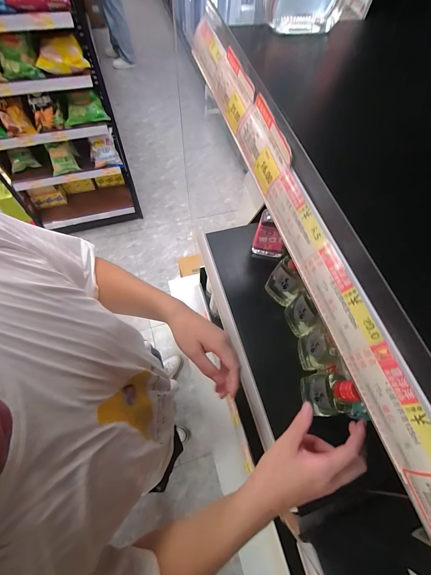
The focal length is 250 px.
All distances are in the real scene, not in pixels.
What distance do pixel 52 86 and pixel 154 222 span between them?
1.056 m

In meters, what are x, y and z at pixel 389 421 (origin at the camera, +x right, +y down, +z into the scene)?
(0.090, 0.070, 0.128)

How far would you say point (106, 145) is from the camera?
1.579 meters

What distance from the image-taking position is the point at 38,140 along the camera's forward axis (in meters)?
1.404

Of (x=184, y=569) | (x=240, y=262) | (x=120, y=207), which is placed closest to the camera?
(x=184, y=569)

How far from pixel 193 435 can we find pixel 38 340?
149.2 cm

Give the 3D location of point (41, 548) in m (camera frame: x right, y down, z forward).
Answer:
(-0.135, 0.201, 0.185)

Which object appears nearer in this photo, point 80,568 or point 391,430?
point 391,430

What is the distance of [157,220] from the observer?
7.193 ft

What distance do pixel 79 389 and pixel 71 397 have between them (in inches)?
0.48

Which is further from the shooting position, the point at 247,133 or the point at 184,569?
the point at 184,569

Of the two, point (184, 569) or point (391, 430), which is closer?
point (391, 430)

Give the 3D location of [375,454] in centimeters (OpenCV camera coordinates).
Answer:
(27.0, 28.2, 41.5)

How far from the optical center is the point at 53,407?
22.5cm

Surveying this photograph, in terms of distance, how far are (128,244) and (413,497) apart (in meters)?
2.103

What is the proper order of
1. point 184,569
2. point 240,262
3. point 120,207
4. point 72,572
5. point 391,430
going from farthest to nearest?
point 120,207, point 240,262, point 184,569, point 72,572, point 391,430

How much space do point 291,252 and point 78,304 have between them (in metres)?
0.257

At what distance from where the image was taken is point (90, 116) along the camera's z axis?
4.716ft

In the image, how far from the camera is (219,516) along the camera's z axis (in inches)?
12.40

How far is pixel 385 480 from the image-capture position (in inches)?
15.55

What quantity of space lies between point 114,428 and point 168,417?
0.239m

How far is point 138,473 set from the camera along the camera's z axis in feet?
0.975

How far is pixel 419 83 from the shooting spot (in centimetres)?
34.0
